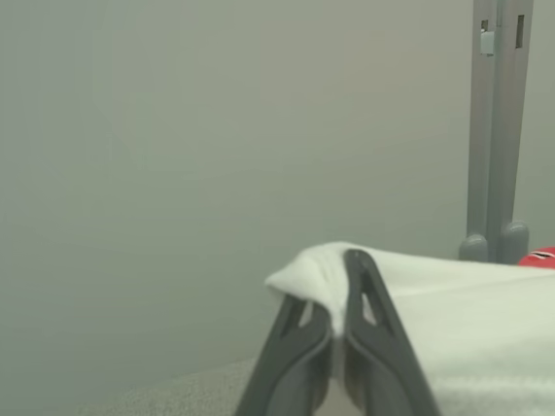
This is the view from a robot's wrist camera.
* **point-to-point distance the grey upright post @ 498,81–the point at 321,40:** 8.3 inches
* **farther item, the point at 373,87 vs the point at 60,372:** The point at 60,372
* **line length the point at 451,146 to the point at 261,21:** 10.0 inches
